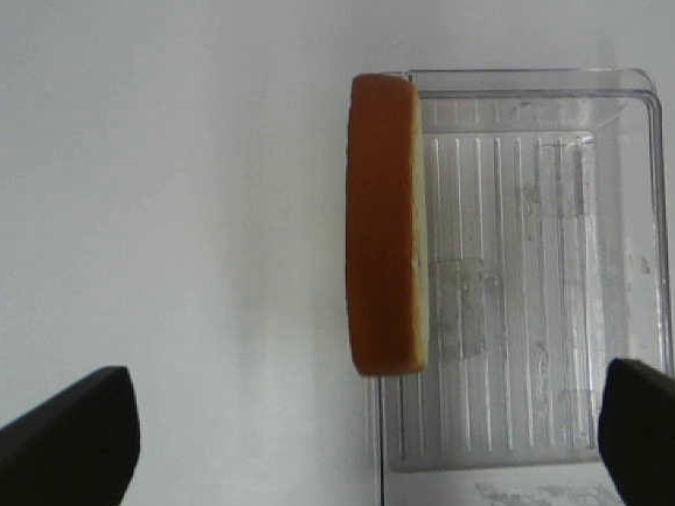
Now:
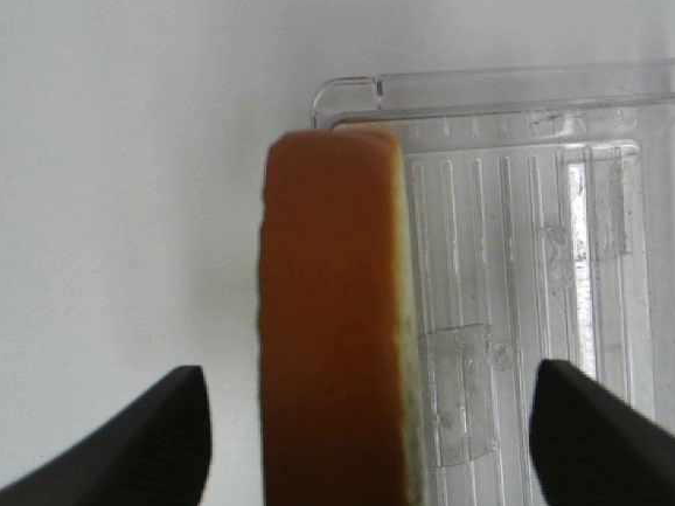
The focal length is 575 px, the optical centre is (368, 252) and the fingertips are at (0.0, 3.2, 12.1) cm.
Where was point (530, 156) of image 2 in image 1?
[515, 139]
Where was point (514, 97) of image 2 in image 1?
[503, 87]
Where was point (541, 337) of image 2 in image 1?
[519, 271]
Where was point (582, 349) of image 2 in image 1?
[549, 282]
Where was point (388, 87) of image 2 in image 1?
[416, 75]
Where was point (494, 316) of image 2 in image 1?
[485, 253]
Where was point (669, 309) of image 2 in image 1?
[615, 254]
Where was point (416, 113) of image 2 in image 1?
[434, 94]
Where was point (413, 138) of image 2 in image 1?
[433, 119]
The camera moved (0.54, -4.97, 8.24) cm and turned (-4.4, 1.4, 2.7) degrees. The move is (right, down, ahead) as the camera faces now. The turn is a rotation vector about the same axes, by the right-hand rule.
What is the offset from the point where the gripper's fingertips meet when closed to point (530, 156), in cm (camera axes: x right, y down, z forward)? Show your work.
In image 1: (515, 139)
Lens distortion: small
Corrected for the turn = (515, 139) rotated by (4.4, -1.4, -2.7) degrees = (496, 87)
Parallax in y = 87 - 156 = -69 px
Pixels from centre = 87 - 252 = -165 px
Depth = (focal length * move down - pixels from centre * move ahead) / parallax = (575 * (-4.97) - (-165) * 8.24) / (-69) = (-2857.75 - (-1359.6)) / (-69) = -1498.15 / (-69) = 21.7 cm
Right of the camera = (x - centre x) * depth / focal length = (530 - 368) * 21.7 / 575 = 6.1 cm
Down from the camera = (y - centre y) * depth / focal length = (156 - 252) * 21.7 / 575 = -3.6 cm
From the fingertips = (right, down, depth) - fingertips = (6.1, -3.6, 21.7) - (0.0, 3.2, 12.1) = (6.1, -6.8, 9.6) cm
Between the fingers? no
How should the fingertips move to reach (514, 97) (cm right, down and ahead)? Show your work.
In image 1: (503, 87)
Lens distortion: small
Corrected for the turn = (503, 87) rotated by (4.4, -1.4, -2.7) degrees = (482, 33)
Parallax in y = 33 - 97 = -64 px
Pixels from centre = 33 - 252 = -219 px
Depth = (focal length * move down - pixels from centre * move ahead) / parallax = (575 * (-4.97) - (-219) * 8.24) / (-64) = (-2857.75 - (-1804.56)) / (-64) = -1053.19 / (-64) = 16.5 cm
Right of the camera = (x - centre x) * depth / focal length = (514 - 368) * 16.5 / 575 = 4.2 cm
Down from the camera = (y - centre y) * depth / focal length = (97 - 252) * 16.5 / 575 = -4.4 cm
From the fingertips = (right, down, depth) - fingertips = (4.2, -4.4, 16.5) - (0.0, 3.2, 12.1) = (4.2, -7.6, 4.4) cm
Between the fingers? no
